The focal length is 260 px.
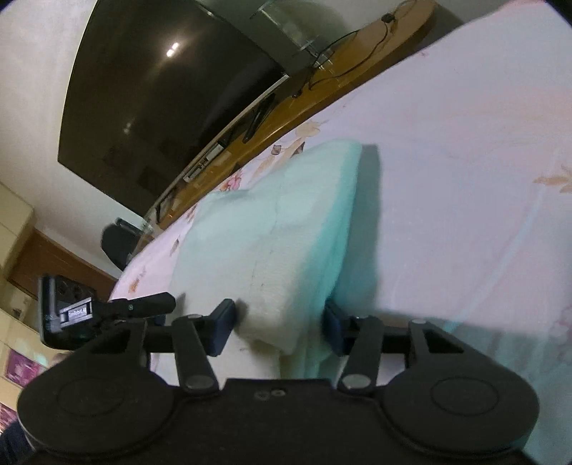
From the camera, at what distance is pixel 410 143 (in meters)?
0.169

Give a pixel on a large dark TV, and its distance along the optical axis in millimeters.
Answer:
(161, 93), 748 millimeters

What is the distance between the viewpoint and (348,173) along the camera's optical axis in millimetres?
164

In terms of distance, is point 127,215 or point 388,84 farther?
point 127,215

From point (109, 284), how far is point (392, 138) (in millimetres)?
3759

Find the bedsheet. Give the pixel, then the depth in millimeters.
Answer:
(465,179), 124 millimeters

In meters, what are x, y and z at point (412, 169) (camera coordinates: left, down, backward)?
(-0.087, -0.050, -0.158)

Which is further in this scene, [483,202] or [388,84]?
[388,84]

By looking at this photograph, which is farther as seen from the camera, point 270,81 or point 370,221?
point 270,81

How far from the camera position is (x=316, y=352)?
4.74 inches

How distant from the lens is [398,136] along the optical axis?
7.15 inches

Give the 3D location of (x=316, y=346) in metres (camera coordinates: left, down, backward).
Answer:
(-0.017, 0.049, -0.121)

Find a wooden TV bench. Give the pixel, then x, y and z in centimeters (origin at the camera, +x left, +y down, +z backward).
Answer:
(322, 86), at (-10.6, -41.2, -60.4)

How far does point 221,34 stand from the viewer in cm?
56.6

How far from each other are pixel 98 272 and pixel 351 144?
3.760 metres

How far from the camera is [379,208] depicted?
0.165m

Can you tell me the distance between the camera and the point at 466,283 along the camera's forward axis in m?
0.102

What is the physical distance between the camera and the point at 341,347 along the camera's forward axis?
0.097m

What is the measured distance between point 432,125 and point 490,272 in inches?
4.72

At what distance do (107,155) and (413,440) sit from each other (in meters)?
1.384
